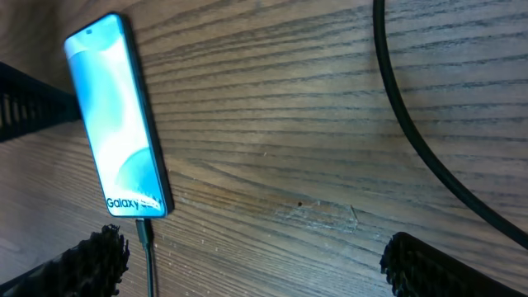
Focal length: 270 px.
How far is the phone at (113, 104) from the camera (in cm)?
20.4
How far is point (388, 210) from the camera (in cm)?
14.5
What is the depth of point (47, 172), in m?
0.283
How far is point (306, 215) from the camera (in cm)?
16.6
